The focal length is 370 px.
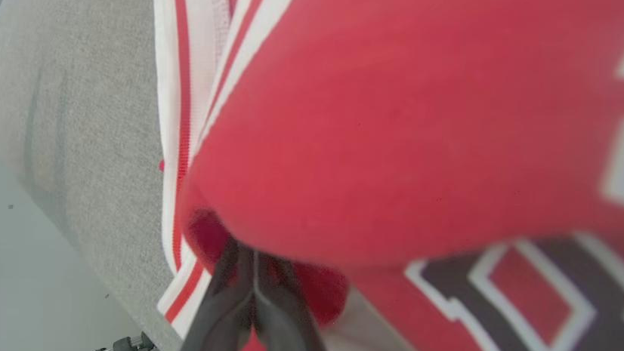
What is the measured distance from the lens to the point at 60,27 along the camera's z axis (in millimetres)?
251

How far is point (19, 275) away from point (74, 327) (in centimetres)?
29.1

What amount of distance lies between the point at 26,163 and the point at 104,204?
0.432ft

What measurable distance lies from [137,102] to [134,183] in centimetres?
4.3

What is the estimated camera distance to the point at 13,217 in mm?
946

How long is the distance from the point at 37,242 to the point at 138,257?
0.96m

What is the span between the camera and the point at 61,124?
228 mm

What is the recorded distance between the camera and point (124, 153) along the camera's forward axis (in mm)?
183

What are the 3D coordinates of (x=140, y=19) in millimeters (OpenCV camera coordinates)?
(-95, -87, 193)

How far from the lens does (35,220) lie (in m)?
0.89

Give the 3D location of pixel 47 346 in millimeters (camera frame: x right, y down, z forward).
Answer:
(-622, 411, 788)

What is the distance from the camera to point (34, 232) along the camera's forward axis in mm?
889

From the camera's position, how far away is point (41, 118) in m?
0.25

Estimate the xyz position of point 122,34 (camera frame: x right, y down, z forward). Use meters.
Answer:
(-0.109, -0.082, 0.200)

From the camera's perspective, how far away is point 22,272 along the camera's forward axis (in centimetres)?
88.1

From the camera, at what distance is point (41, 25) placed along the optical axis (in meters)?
0.28
